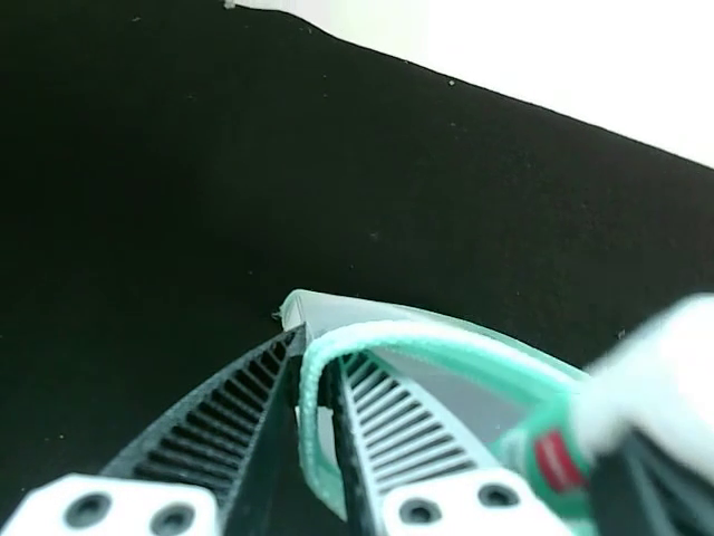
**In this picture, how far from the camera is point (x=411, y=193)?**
The camera is 0.298 m from point (x=411, y=193).

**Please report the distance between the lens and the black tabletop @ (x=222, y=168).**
It's about 0.280 m away.

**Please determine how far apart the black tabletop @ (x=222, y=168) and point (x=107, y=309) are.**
They're about 0.095 m apart.

